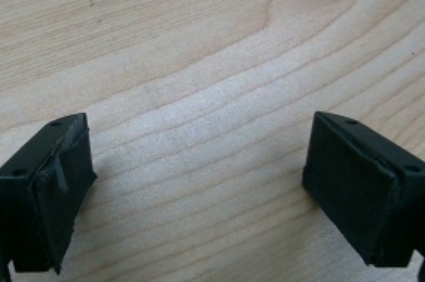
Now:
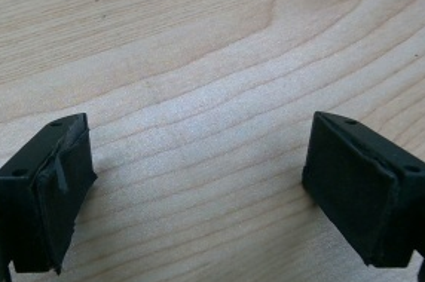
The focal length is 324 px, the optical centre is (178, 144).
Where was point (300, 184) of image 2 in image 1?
[302, 186]
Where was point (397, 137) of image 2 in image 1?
[397, 136]
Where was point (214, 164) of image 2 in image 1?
[216, 168]
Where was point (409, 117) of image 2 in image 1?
[408, 116]
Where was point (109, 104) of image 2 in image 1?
[107, 110]
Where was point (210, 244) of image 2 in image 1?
[214, 249]
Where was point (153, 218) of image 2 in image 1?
[156, 225]
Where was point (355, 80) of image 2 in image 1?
[354, 80]
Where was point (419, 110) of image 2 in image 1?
[418, 108]
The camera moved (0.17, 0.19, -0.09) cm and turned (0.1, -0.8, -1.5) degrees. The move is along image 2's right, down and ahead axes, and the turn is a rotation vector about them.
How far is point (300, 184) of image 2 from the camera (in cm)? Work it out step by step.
In image 1: (302, 186)
Lens distortion: small
Corrected for the turn = (302, 186) rotated by (-0.1, 0.8, 1.5) degrees = (306, 190)
Disparity in x = 306 - 300 = 6 px, too small to triangulate
Estimated depth ≈ 10.5 cm
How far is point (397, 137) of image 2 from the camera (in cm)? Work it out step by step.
In image 1: (397, 136)
Lens distortion: small
Corrected for the turn = (397, 136) rotated by (-0.1, 0.8, 1.5) degrees = (404, 142)
Disparity in x = 404 - 397 = 7 px, too small to triangulate
Estimated depth ≈ 11.3 cm
